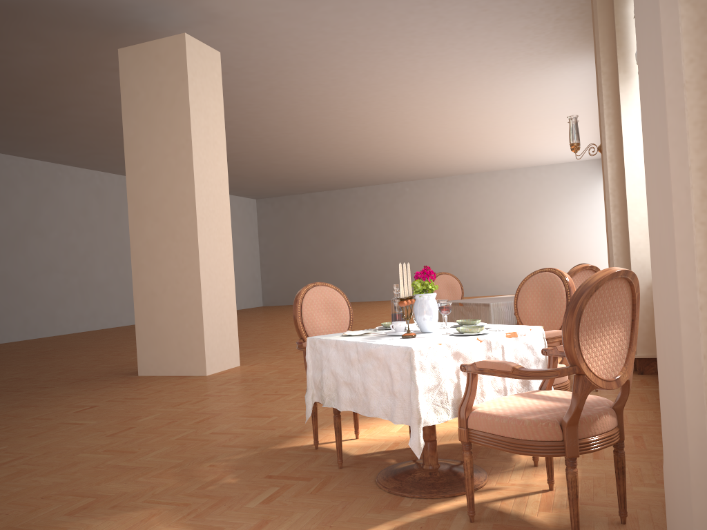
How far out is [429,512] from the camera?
2430mm

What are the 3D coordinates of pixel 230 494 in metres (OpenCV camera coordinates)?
(-0.56, 1.01, 2.78)

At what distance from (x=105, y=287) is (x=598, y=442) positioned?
1523cm

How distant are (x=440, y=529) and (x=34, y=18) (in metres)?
6.99

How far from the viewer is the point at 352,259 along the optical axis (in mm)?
21511

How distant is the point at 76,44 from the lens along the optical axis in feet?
24.7

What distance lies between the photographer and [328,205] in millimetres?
21804

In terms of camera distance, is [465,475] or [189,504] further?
[189,504]

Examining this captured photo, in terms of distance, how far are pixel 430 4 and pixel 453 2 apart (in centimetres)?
26

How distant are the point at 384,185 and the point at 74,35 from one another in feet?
47.5

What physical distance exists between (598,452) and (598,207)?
16989 millimetres

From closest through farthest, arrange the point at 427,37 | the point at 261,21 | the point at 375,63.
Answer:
the point at 261,21 < the point at 427,37 < the point at 375,63

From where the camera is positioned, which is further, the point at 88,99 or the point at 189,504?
the point at 88,99

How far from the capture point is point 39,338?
44.2 feet

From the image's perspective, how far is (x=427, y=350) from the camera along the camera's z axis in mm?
2329

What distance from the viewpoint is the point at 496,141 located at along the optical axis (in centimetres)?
1497

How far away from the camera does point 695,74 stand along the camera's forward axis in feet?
3.73

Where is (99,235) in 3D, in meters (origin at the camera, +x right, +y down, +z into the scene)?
(-6.40, -0.93, 15.45)

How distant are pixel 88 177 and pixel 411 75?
30.9ft

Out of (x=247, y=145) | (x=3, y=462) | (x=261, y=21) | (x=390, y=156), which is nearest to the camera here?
(x=3, y=462)

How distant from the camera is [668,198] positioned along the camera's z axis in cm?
123

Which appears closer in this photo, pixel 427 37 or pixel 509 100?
pixel 427 37

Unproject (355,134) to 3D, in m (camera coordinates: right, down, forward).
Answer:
(0.04, -3.00, 13.27)
